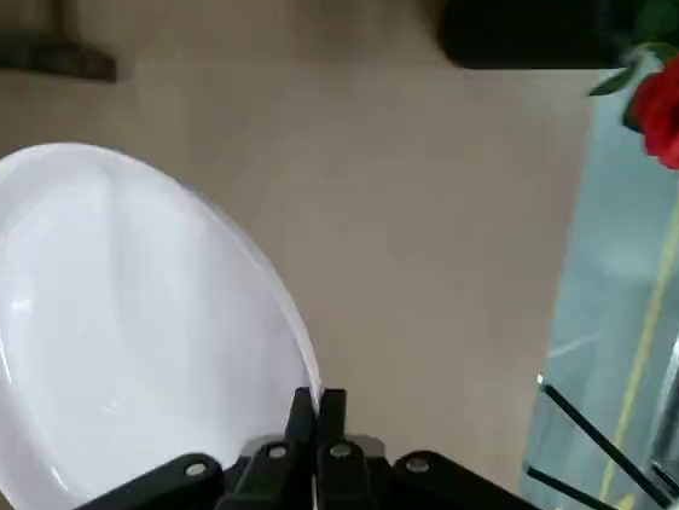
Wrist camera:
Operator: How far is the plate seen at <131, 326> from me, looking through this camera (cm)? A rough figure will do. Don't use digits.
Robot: Nineteen centimetres.
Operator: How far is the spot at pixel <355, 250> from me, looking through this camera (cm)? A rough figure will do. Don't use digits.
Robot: Fifty-four centimetres.
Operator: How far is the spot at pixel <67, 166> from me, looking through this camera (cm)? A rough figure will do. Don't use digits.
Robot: Sixteen centimetres.
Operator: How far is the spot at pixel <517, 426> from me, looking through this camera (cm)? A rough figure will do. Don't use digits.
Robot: Eighty-five centimetres.
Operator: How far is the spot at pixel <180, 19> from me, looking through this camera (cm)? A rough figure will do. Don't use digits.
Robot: Thirty-eight centimetres.
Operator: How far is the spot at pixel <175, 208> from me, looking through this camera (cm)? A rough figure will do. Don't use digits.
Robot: Sixteen centimetres.
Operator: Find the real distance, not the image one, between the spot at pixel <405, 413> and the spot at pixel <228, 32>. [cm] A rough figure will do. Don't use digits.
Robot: Fifty-four centimetres.
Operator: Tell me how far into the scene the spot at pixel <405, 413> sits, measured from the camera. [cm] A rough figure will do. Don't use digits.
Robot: Sixty-eight centimetres.
